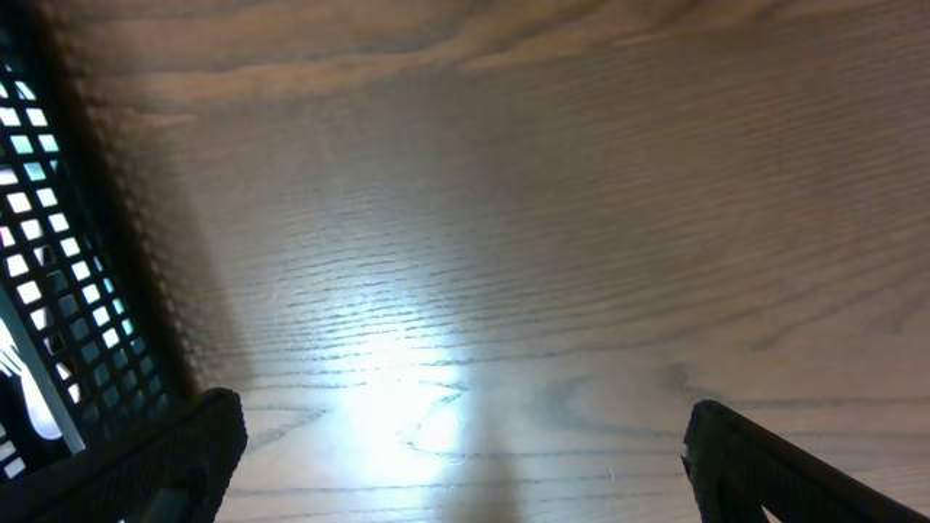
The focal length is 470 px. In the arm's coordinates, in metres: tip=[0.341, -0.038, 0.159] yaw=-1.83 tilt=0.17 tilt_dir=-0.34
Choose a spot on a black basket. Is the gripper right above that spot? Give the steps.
Black basket: at (82, 317)
Going straight down, the gripper lands at: (458, 244)
Offset right in the picture ≈ -0.180 m
Offset up in the picture ≈ -0.026 m
Picture right, in the arm's axes = (cos(yaw), sin(yaw)) = (cos(-1.83), sin(-1.83)) = (-0.256, -0.967)
Picture up, in the arm's axes = (-sin(yaw), cos(yaw)) = (0.967, -0.256)
Move = offset right * picture right + offset up * picture up = -0.180 * (-0.256, -0.967) + (-0.026) * (0.967, -0.256) = (0.021, 0.181) m
New position = tip + move = (0.341, -0.038) + (0.021, 0.181) = (0.362, 0.143) m
Distance to move = sqrt(0.021^2 + 0.181^2) = 0.182 m
Lined up (within 0.02 m)? 0.182 >= 0.02, so no
